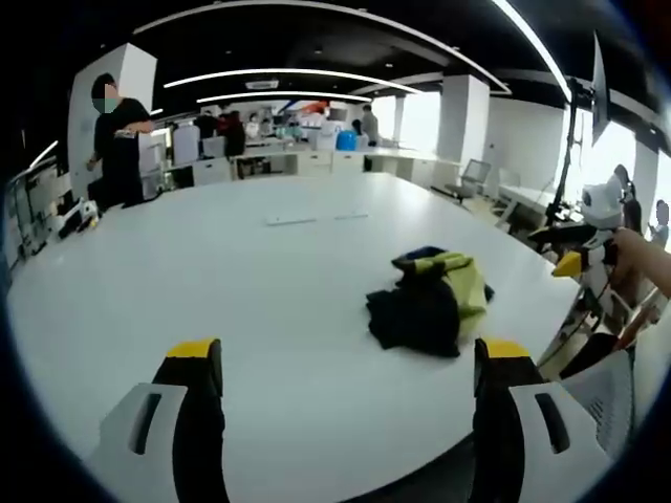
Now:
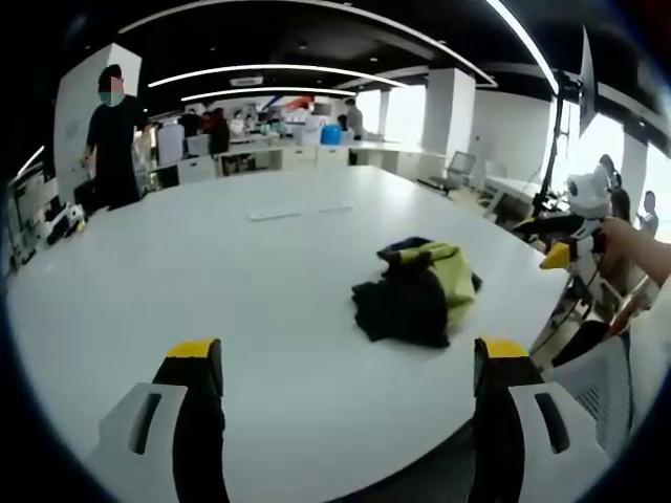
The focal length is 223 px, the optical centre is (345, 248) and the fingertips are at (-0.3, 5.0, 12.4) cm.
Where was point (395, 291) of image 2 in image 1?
[409, 300]
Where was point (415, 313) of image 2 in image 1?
[428, 323]
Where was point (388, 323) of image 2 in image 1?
[401, 331]
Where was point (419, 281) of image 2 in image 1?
[434, 291]
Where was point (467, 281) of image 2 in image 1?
[479, 292]
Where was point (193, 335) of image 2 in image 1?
[194, 336]
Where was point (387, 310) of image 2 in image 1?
[400, 319]
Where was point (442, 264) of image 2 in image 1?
[456, 274]
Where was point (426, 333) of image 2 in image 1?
[438, 343]
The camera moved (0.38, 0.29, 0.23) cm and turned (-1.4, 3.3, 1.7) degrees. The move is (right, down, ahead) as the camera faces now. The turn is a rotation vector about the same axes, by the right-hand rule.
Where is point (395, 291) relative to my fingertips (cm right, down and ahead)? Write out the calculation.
Same point in image 1: (409, 300)
Lens distortion: small
Corrected for the turn = (409, 300) rotated by (1.4, -3.3, -1.7) degrees = (396, 292)
Disparity in x = 396 - 395 = 1 px, too small to triangulate
Depth by eye: about 30.9 cm
Right of the camera: about 7.2 cm
Down from the camera: about 6.1 cm
From the fingertips = (right, down, depth) - fingertips = (7.2, 6.1, 30.9) - (-0.3, 5.0, 12.4) = (7.5, 1.1, 18.5) cm
Between the fingers? no
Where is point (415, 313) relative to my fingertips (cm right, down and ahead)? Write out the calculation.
Same point in image 1: (428, 323)
Lens distortion: small
Corrected for the turn = (428, 323) rotated by (1.4, -3.3, -1.7) degrees = (415, 313)
Disparity in x = 415 - 415 = 0 px, too small to triangulate
Depth by eye: about 27.6 cm
Right of the camera: about 9.3 cm
Down from the camera: about 8.6 cm
From the fingertips = (right, down, depth) - fingertips = (9.3, 8.6, 27.6) - (-0.3, 5.0, 12.4) = (9.6, 3.6, 15.2) cm
Between the fingers? no
